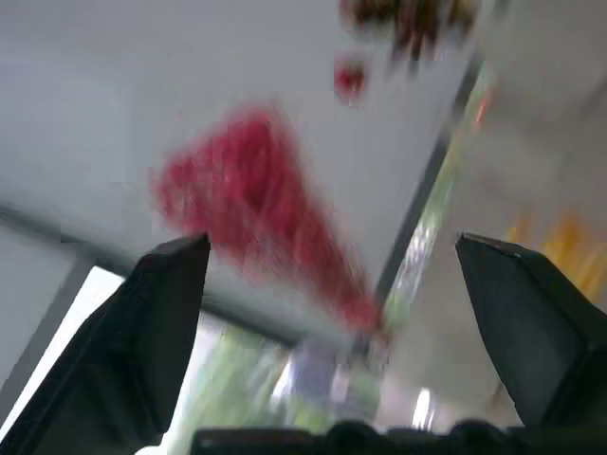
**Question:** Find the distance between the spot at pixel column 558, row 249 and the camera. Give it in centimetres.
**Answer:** 25.1 centimetres

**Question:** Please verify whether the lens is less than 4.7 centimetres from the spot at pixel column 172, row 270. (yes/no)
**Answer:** no

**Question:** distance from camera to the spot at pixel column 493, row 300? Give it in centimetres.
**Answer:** 8.7 centimetres

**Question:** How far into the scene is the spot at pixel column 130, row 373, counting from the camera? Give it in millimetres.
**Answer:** 63 millimetres

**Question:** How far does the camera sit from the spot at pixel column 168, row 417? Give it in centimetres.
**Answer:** 7.5 centimetres

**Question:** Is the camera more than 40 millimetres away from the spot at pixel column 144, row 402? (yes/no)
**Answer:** yes

